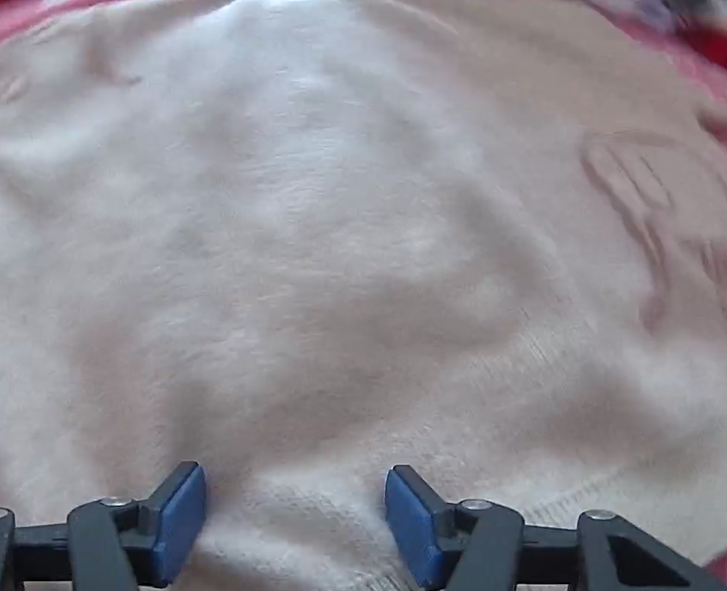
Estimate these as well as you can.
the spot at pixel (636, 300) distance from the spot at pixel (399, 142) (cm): 13.3
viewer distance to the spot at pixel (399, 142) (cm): 27.1
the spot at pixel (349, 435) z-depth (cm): 16.0
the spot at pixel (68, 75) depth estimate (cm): 27.7
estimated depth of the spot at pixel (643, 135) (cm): 33.0
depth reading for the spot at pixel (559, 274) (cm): 22.3
